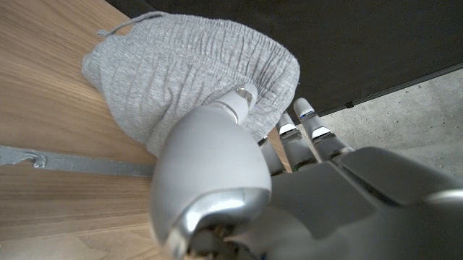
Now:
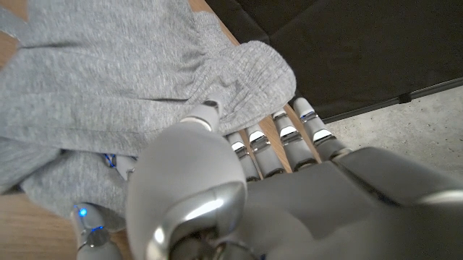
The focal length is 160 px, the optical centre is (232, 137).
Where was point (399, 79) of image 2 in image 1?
[343, 98]
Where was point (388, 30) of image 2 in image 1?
[331, 78]
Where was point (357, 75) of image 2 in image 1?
[316, 99]
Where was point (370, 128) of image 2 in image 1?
[329, 122]
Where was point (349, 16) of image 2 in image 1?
[306, 74]
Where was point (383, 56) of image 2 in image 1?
[331, 89]
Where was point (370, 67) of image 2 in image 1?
[323, 94]
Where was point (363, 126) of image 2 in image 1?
[325, 120]
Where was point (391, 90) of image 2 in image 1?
[339, 103]
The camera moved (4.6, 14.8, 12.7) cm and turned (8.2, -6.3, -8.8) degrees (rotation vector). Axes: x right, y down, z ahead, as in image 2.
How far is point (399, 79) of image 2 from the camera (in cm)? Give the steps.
Match in image 1: (343, 98)
Lens distortion: small
With the camera's turn undone = (343, 98) rotated by (-8.2, 6.3, 8.8) degrees = (372, 139)
Disparity in y = 139 − 79 = 60 px
Pixels from centre = 139 − 137 = 2 px
Depth = (focal length × move down − pixels from centre × move ahead) / disparity = (160 × 14.8 − 2 × 12.7) / 60 = (2368 − 25.4) / 60 = 2342.6 / 60 = 39.0 cm
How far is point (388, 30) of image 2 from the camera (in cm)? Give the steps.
Match in image 1: (331, 78)
Lens distortion: small, but non-square pixels can throw off triangulation
Depth by eye ≈ 31.0 cm
